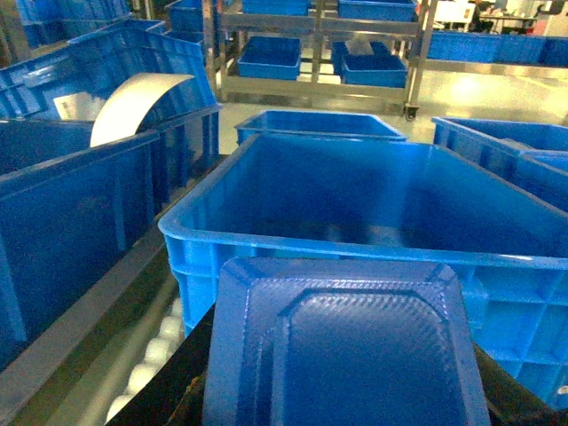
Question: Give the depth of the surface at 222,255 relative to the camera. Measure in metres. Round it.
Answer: 0.23 metres from the camera.

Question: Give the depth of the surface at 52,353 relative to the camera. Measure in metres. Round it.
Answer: 0.32 metres from the camera.

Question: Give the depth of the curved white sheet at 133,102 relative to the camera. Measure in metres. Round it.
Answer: 0.56 metres from the camera.

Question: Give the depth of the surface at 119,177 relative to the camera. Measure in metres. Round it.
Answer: 0.49 metres from the camera.

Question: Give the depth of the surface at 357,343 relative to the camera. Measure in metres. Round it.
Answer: 0.06 metres from the camera.

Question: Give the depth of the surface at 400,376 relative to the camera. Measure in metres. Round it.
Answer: 0.06 metres from the camera.

